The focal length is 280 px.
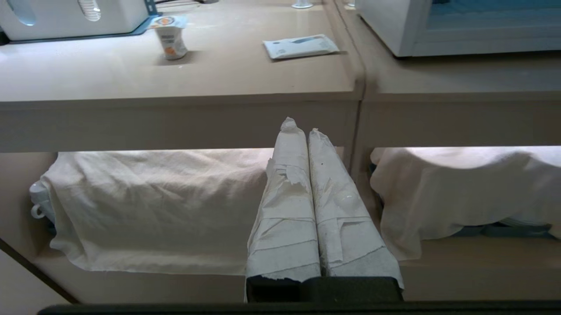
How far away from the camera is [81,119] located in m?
0.44

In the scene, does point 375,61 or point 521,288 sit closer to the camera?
point 375,61

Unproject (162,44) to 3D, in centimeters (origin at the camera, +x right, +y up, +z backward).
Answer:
(-20.9, 19.8, -49.7)

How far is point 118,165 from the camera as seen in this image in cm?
76.7

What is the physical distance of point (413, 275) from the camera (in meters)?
0.76

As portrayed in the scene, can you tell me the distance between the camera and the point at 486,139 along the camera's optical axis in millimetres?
449

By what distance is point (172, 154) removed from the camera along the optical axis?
0.76 meters

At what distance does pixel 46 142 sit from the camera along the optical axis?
48.1cm

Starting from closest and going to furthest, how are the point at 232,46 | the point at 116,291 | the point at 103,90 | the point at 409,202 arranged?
the point at 103,90
the point at 232,46
the point at 409,202
the point at 116,291

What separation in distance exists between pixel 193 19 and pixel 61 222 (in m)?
0.65

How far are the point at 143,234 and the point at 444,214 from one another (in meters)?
0.79

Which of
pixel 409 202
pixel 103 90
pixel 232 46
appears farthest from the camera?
pixel 409 202

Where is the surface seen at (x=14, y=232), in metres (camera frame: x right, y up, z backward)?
(-0.688, -0.193, -0.724)

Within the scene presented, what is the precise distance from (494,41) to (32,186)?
105.9 cm

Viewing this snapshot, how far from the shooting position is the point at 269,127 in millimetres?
444

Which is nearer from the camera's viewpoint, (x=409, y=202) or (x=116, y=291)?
(x=409, y=202)

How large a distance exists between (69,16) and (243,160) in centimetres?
49.8

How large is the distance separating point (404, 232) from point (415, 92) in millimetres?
459

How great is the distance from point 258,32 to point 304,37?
0.378ft

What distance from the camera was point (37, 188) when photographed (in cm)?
73.8

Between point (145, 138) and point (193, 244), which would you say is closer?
point (145, 138)

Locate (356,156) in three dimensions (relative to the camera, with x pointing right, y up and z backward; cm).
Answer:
(12.8, 0.2, -49.1)

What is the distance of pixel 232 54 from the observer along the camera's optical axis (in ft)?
1.70
